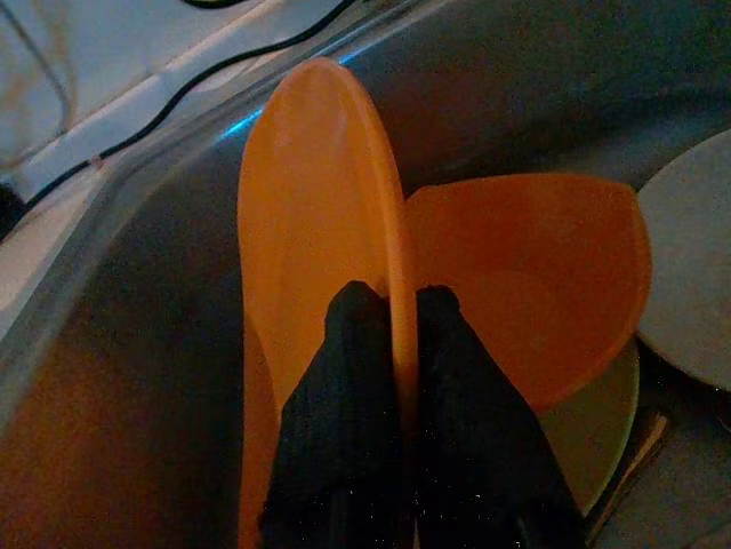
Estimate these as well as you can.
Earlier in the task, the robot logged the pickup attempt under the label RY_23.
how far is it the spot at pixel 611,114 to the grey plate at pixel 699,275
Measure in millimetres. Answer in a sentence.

That's roughly 139 mm.

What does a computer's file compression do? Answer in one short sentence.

It makes files take up less storage space.

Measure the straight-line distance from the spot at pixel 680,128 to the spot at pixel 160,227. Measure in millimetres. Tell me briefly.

Somewhere around 370 mm.

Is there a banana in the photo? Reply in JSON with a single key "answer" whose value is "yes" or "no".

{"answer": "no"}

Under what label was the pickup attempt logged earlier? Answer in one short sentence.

The pickup attempt was logged under the label RY_23.

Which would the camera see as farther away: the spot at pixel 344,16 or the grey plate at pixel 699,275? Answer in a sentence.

The spot at pixel 344,16 is further away.

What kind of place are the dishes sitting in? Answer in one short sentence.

The dishes are in a metal sink.

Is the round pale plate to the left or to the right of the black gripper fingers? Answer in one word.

Right

